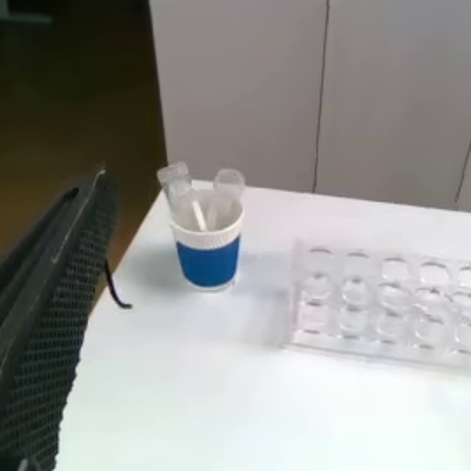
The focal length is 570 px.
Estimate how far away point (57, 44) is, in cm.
302.3
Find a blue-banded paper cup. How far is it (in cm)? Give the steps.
Position in the image: (206, 246)
Edges: (176, 240), (239, 240)
Apparent size = 239 - 176 = 63 px
Real size ≈ 6.3 cm
Depth = focal length * real size / apparent size = 570 * 6.3 / 63 = 57.0 cm
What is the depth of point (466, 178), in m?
1.52
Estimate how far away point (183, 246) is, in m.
0.57
